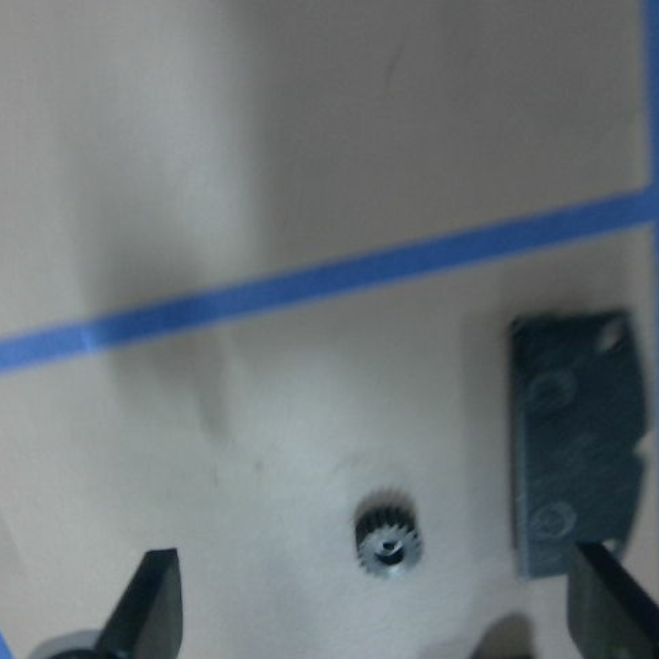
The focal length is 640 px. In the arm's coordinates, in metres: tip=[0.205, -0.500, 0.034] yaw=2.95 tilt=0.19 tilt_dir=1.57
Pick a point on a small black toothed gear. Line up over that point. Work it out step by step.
Small black toothed gear: pixel (389, 541)
Where the gripper would land: (354, 467)
Offset right in the picture ≈ 0.011 m
Offset up in the picture ≈ -0.024 m
Picture right, in the arm's axes = (cos(yaw), sin(yaw)) = (cos(2.95), sin(2.95)) = (-0.982, 0.190)
Picture up, in the arm's axes = (-sin(yaw), cos(yaw)) = (-0.190, -0.982)
Move = offset right * picture right + offset up * picture up = 0.011 * (-0.982, 0.190) + (-0.024) * (-0.190, -0.982) = (-0.006, 0.026) m
New position = tip + move = (0.205, -0.500) + (-0.006, 0.026) = (0.199, -0.474) m
Distance to move = sqrt((-0.006)^2 + 0.026^2) = 0.027 m
Already lined up (within 0.02 m)? 0.027 >= 0.02, so no
